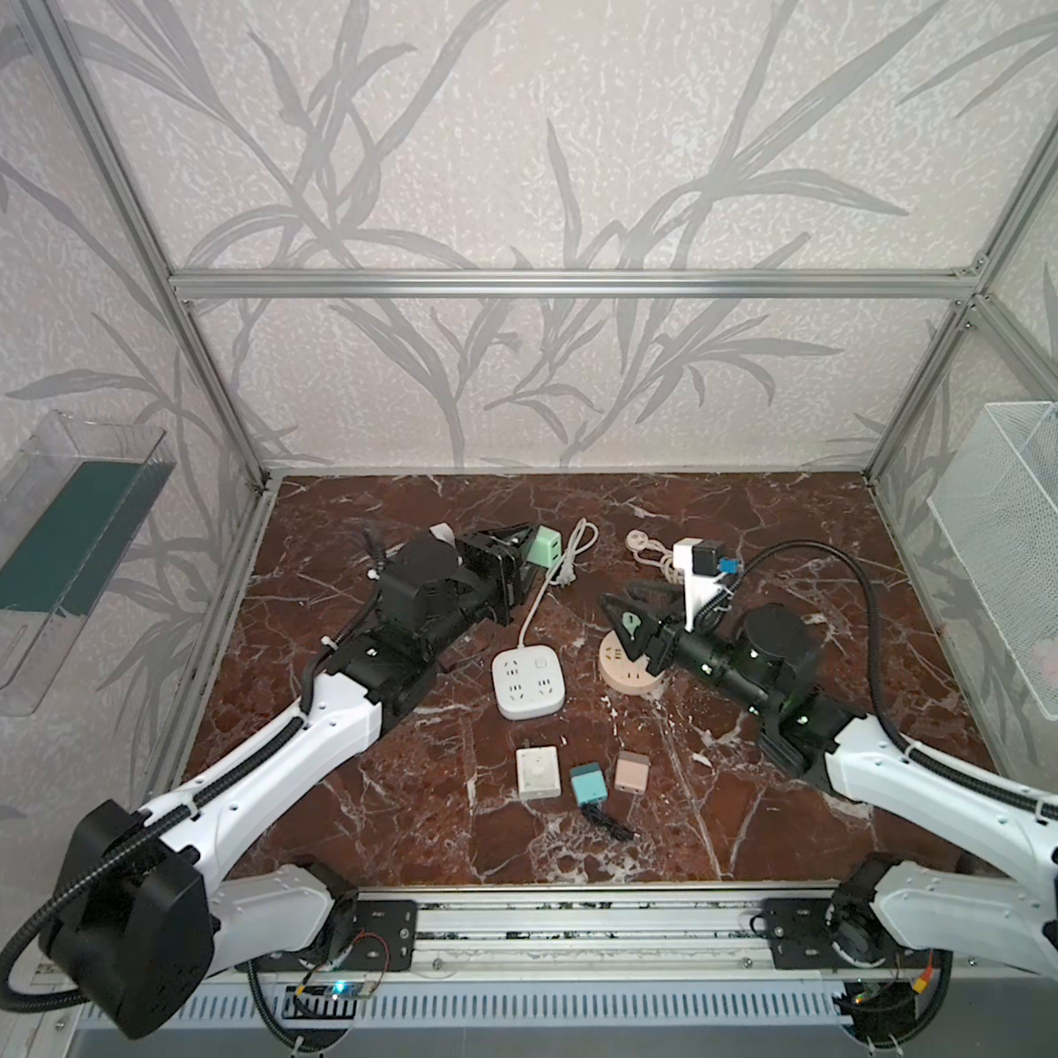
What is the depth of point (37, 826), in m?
0.741
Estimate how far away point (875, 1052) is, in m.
0.682
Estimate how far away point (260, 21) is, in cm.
73.9
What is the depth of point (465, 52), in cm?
76.7
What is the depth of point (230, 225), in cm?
91.7
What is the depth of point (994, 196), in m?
0.891
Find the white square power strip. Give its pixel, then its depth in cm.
(529, 681), 93.5 cm
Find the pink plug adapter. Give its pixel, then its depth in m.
(632, 773), 0.862 m
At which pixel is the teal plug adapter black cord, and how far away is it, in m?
(588, 781), 0.854 m
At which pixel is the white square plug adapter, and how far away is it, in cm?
(538, 771), 85.3 cm
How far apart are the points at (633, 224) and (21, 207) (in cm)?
74.3
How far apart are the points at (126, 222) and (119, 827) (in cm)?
80.8
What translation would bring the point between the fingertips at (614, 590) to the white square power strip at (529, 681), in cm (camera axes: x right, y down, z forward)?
-10.2, 14.8, 18.1
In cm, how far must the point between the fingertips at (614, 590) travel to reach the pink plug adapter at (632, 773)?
27.8
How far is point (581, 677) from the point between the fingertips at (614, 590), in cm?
26.4
